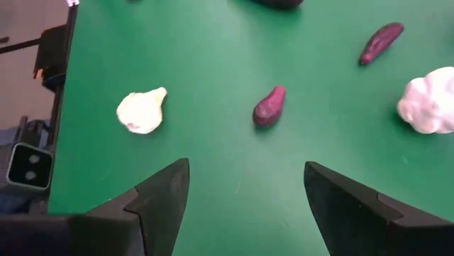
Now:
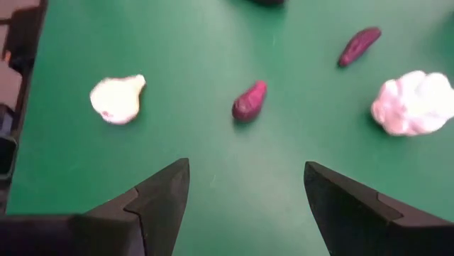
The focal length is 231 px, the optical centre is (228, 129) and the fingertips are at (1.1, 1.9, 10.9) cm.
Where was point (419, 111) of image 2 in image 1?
[451, 108]
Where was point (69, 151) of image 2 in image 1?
[99, 161]
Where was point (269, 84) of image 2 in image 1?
[288, 88]
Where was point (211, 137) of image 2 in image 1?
[232, 143]
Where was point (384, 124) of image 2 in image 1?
[413, 123]
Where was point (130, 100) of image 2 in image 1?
[153, 111]
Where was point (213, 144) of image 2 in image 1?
[234, 149]
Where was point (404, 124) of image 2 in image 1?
[435, 122]
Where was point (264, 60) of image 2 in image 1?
[282, 64]
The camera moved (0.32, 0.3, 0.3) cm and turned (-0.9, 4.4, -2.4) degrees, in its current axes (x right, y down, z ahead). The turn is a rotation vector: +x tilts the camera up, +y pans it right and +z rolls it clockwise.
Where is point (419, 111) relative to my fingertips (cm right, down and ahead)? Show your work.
Match in image 1: (451, 108)
Lens distortion: small
Corrected for the turn = (451, 108) rotated by (0.9, -4.4, 2.4) degrees = (420, 114)
Disparity in y = 114 − 111 = 3 px, too small to triangulate
Depth by eye ≈ 19.5 cm
Right of the camera ≈ 16.4 cm
Down from the camera ≈ -1.5 cm
From the fingertips = (right, down, depth) − fingertips = (16.4, -1.5, 19.5) − (1.1, 1.9, 10.9) = (15.3, -3.4, 8.6) cm
Between the fingers? no
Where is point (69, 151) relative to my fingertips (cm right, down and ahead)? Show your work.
Match in image 1: (99, 161)
Lens distortion: small
Corrected for the turn = (99, 161) rotated by (0.9, -4.4, 2.4) degrees = (74, 153)
Disparity in x = 74 − 69 = 5 px, too small to triangulate
Depth by eye ≈ 24.1 cm
Right of the camera ≈ -16.8 cm
Down from the camera ≈ 2.3 cm
From the fingertips = (right, down, depth) − fingertips = (-16.8, 2.3, 24.1) − (1.1, 1.9, 10.9) = (-17.9, 0.4, 13.2) cm
Between the fingers? no
